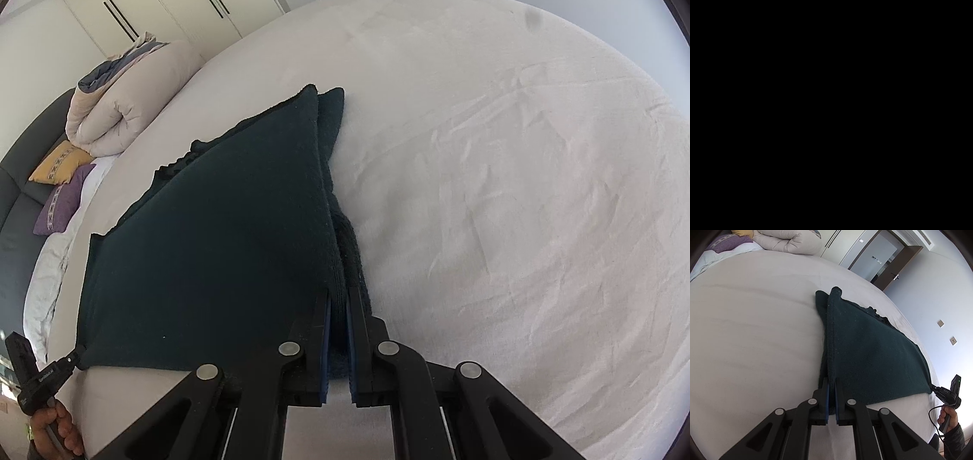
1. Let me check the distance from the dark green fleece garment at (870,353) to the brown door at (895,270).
97.4in
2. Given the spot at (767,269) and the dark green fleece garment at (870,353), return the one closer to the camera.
the dark green fleece garment at (870,353)
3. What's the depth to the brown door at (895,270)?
58.0in
